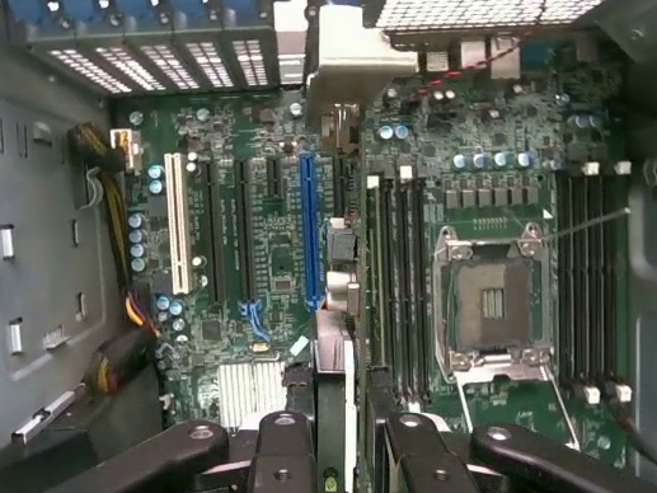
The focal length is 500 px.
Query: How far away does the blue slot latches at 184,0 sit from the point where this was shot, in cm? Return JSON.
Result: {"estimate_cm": 18.9}
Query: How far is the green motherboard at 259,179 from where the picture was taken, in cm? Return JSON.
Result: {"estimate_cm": 31.5}
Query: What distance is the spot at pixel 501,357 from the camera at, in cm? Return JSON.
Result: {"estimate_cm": 32.8}
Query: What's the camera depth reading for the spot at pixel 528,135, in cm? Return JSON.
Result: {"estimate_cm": 32.4}
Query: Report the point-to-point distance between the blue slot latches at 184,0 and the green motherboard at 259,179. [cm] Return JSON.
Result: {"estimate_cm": 13.7}
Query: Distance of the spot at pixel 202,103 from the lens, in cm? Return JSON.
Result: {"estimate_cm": 30.9}
